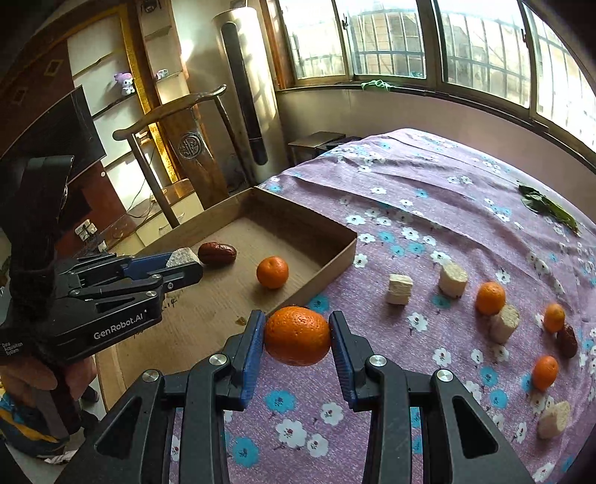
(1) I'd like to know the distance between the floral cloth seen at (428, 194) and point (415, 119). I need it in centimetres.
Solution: 109.1 centimetres
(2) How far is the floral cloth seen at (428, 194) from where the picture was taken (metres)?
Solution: 0.329 metres
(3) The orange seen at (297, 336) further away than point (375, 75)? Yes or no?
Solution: no
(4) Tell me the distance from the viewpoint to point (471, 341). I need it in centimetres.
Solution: 15.7 centimetres
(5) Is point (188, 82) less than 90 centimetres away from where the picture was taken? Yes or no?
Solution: no
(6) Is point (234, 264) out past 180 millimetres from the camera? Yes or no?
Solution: yes
